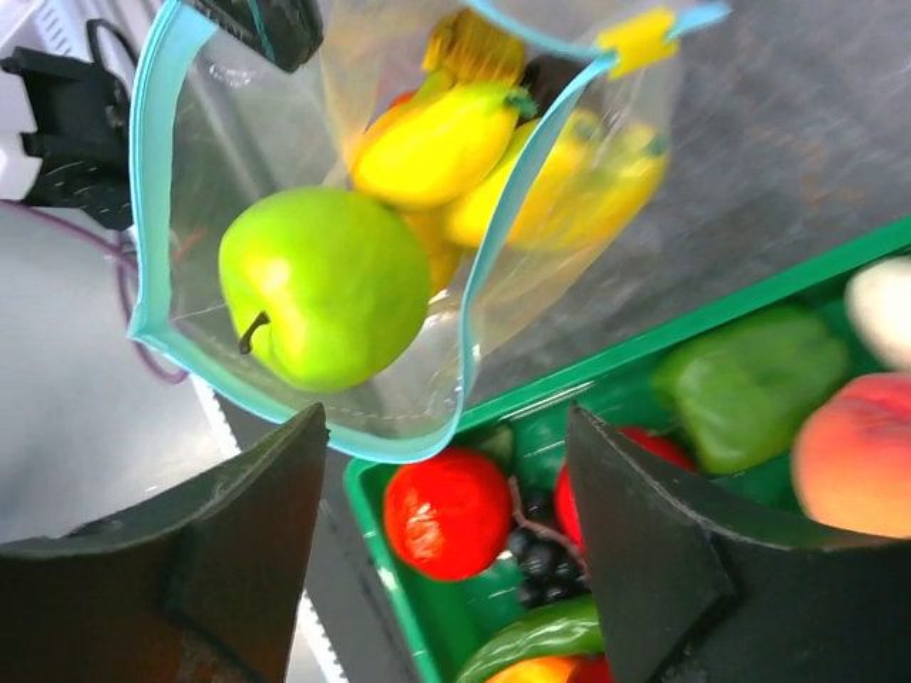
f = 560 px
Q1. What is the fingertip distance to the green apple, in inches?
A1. Around 2.7 inches.

